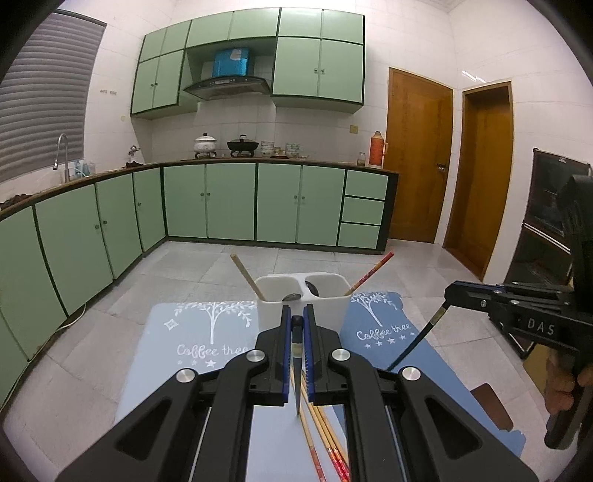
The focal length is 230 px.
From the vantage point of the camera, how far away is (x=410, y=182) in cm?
230.1

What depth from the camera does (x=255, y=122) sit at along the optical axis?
2.079 metres

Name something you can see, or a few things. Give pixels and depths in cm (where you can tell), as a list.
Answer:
- black chopstick [297, 375]
- loose chopsticks [326, 430]: 23.5 cm
- light blue mat [158, 363]: 30.4 cm

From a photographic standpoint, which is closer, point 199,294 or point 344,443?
point 344,443

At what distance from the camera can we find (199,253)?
1.869 meters

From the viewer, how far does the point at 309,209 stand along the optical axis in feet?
6.266

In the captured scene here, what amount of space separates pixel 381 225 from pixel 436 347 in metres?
1.214

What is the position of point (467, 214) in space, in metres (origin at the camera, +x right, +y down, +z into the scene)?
(2.075, -0.454, 2.171)

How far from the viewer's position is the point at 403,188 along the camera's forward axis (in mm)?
2341

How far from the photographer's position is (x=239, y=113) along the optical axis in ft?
6.661

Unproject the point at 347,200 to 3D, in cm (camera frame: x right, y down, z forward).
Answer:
(42.4, -44.1, 186.1)

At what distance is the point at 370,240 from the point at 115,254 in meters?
2.110

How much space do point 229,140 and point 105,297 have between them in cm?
191.3

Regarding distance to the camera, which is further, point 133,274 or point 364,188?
point 364,188

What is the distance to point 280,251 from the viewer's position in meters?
2.016

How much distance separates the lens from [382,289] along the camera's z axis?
1537mm

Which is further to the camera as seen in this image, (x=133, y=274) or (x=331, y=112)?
(x=331, y=112)

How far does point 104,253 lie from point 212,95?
182.5 centimetres
